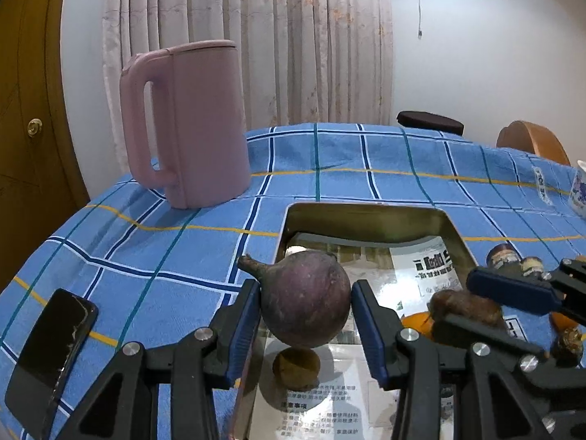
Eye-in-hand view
(1) How many meters is the pink jug from the camera along each axis? The axes are x forward, y right, z down; give signed x, y, z.
Solution: (0.239, -0.126, -0.166)
